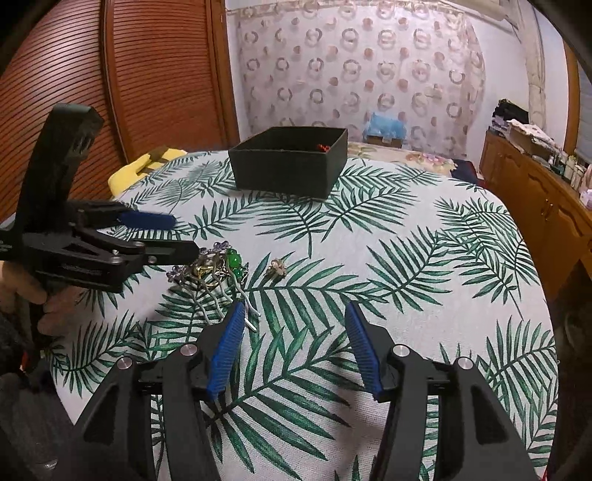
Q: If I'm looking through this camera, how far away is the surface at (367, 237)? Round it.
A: The depth is 21 centimetres.
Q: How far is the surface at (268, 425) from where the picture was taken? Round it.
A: I'd estimate 10 centimetres.
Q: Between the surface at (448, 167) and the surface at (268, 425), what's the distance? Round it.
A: Somewhere around 141 centimetres.
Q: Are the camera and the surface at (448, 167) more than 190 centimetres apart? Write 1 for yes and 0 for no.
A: 0
